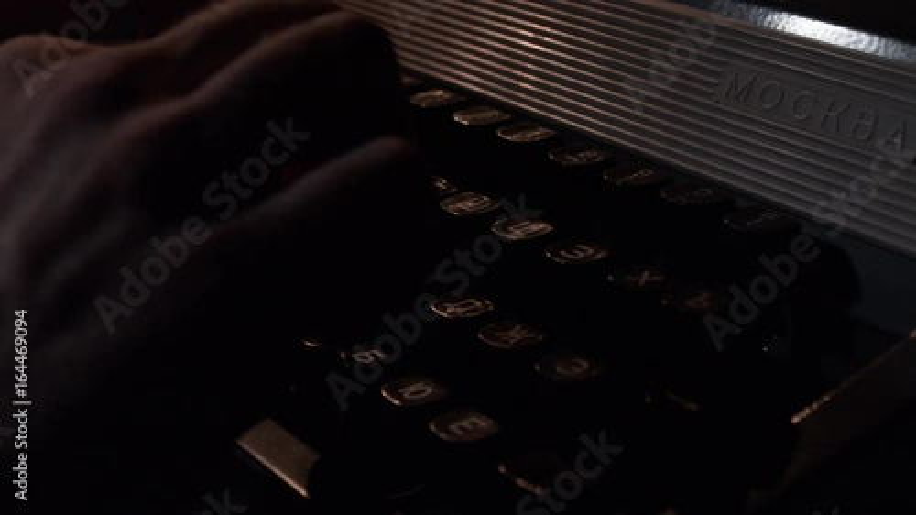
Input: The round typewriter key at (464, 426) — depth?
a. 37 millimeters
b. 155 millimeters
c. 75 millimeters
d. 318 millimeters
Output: d
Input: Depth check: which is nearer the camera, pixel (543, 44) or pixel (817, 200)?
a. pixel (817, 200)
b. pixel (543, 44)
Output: a
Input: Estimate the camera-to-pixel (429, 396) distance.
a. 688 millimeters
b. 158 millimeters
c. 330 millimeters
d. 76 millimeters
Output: c
